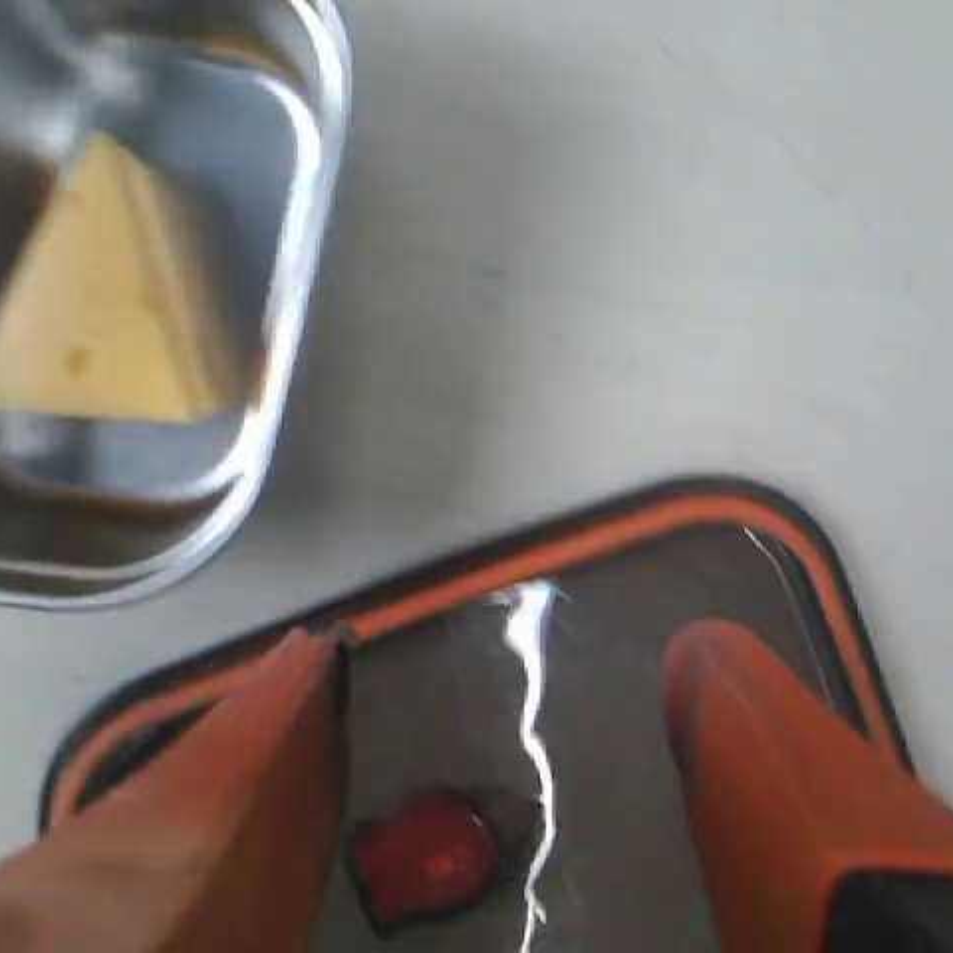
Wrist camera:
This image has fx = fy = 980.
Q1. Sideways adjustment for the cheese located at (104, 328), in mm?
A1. left by 94 millimeters

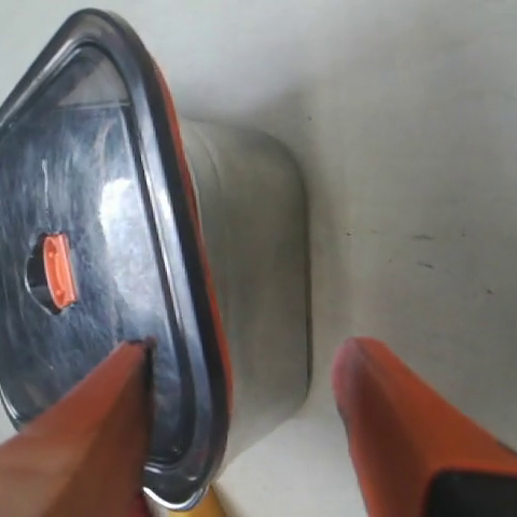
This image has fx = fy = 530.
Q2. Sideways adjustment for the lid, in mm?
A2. left by 56 millimeters

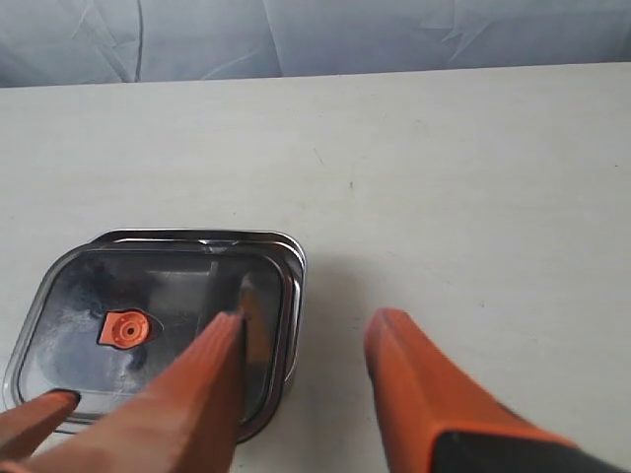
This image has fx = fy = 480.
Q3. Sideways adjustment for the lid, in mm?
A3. left by 158 millimeters

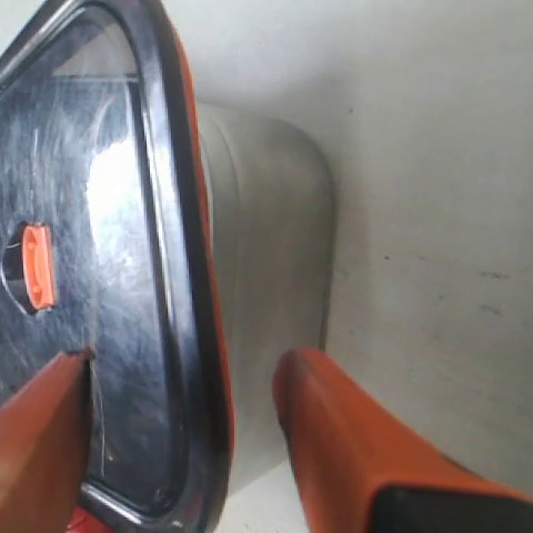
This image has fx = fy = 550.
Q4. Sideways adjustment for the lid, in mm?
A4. left by 32 millimeters

